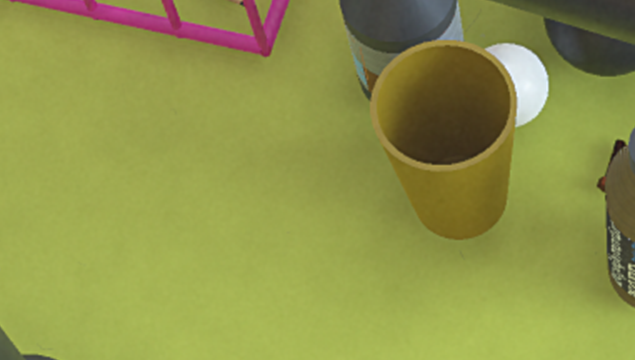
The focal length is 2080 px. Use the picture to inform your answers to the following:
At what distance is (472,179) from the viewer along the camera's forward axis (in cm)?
95.8

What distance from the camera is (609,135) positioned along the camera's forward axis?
1050 mm

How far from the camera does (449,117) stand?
1.02 meters

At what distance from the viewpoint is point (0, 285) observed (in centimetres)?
106.1

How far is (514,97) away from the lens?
3.124ft

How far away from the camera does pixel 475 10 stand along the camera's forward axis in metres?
1.09

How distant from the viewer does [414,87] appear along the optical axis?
3.252 feet

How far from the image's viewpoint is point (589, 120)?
1.05m
